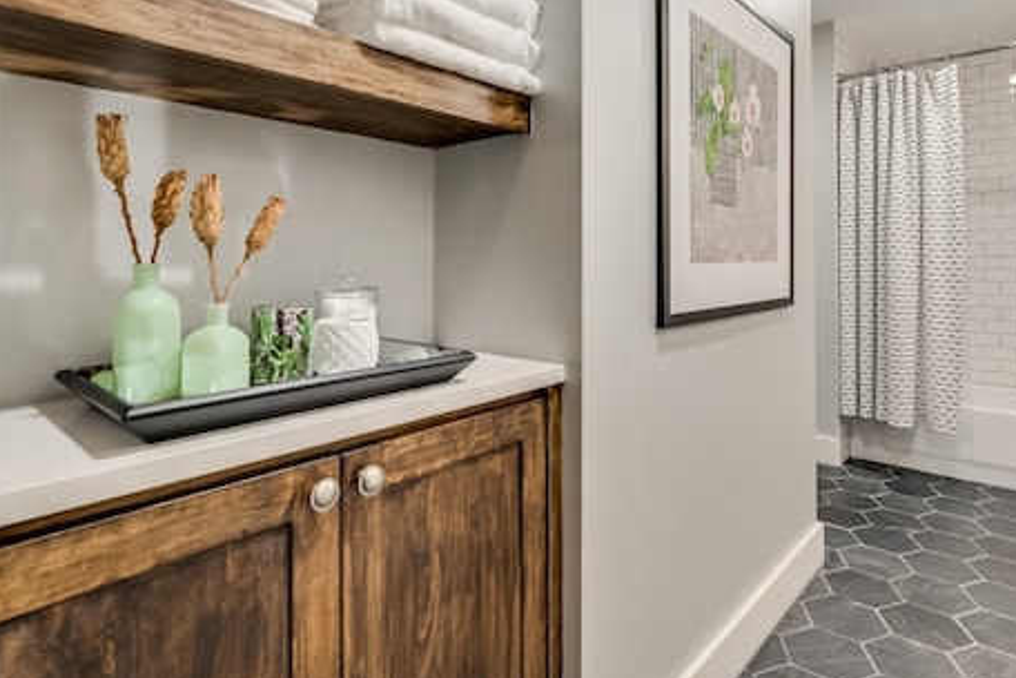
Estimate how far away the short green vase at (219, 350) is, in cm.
78.9
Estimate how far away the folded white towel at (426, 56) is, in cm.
101.4
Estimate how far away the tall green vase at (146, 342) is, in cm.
77.1
